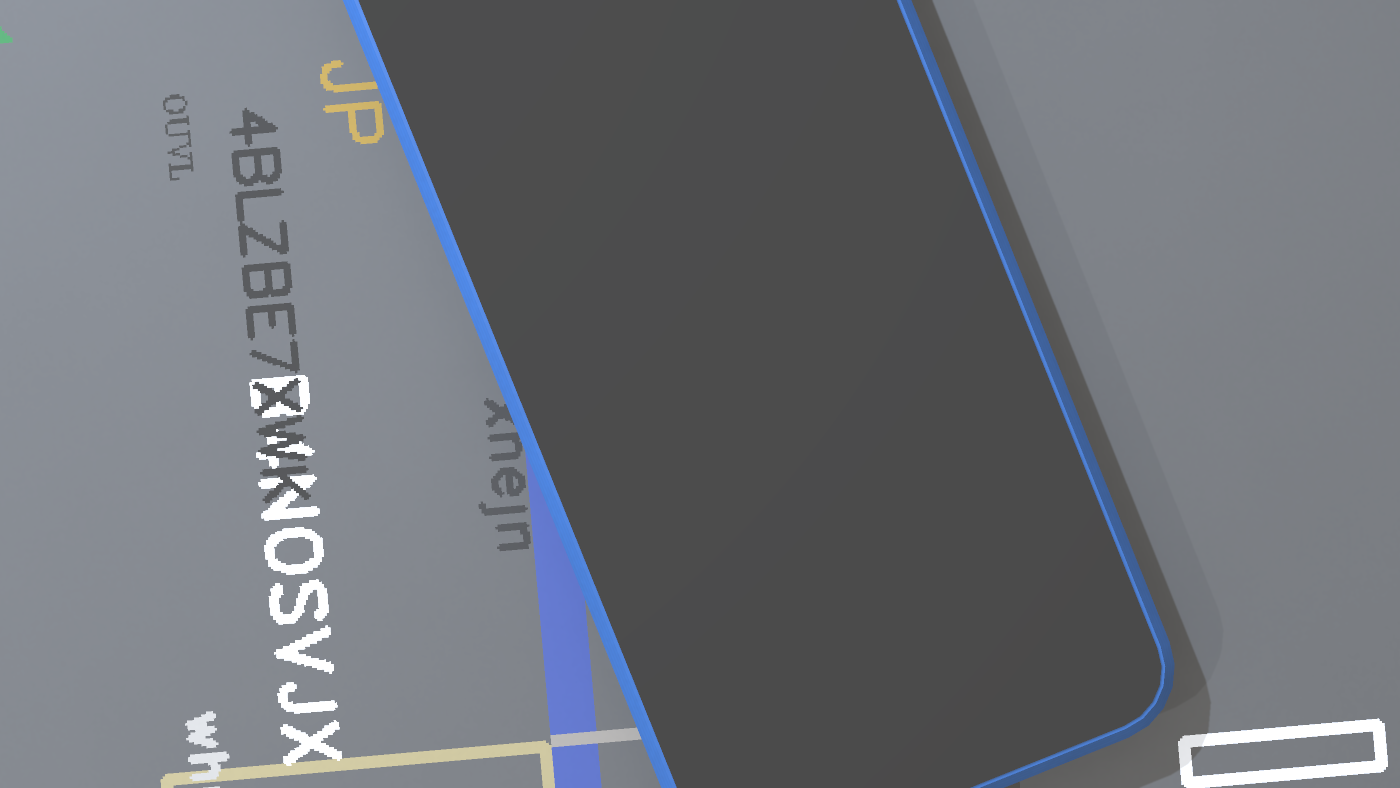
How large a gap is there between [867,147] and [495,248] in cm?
5.0

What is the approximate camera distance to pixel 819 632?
30.7 centimetres

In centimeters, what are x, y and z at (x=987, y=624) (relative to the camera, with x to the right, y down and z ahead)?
(3.7, 3.0, 30.7)

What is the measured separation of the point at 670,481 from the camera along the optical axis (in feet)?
1.01

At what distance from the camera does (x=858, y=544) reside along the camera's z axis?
307 millimetres

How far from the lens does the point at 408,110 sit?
30.6 cm

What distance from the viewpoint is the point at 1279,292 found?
31.5 cm

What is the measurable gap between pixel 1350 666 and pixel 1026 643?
0.148 feet

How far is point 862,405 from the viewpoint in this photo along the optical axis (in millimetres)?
307

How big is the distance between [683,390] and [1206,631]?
7.7 centimetres

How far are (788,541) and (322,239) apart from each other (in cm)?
7.4

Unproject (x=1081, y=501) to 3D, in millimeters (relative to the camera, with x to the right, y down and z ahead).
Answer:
(49, 14, 307)

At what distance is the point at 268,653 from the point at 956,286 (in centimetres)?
10.3

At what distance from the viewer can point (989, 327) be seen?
0.31 metres

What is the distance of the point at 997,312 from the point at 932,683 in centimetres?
4.9

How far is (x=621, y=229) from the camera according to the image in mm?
307

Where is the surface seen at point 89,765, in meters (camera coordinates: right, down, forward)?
(-0.081, 0.049, 0.316)

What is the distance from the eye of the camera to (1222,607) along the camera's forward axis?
31.5 centimetres
